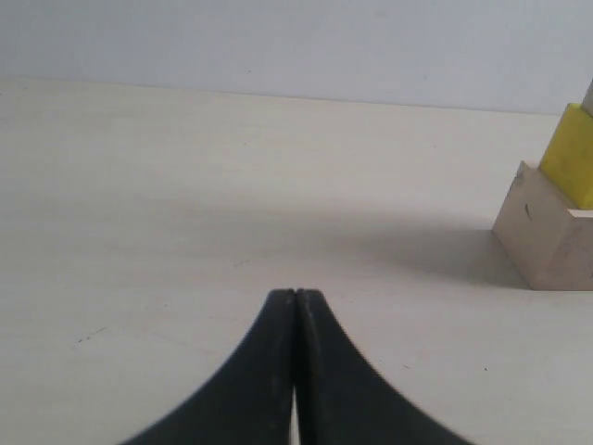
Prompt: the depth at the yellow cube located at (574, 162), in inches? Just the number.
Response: 13.8

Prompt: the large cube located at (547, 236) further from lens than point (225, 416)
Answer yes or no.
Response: Yes

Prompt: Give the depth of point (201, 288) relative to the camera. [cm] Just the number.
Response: 35.0

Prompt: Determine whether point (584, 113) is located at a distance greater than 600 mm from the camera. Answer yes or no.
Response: No

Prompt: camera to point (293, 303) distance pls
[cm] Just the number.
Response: 10.6

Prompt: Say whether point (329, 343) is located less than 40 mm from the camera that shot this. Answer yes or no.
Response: No

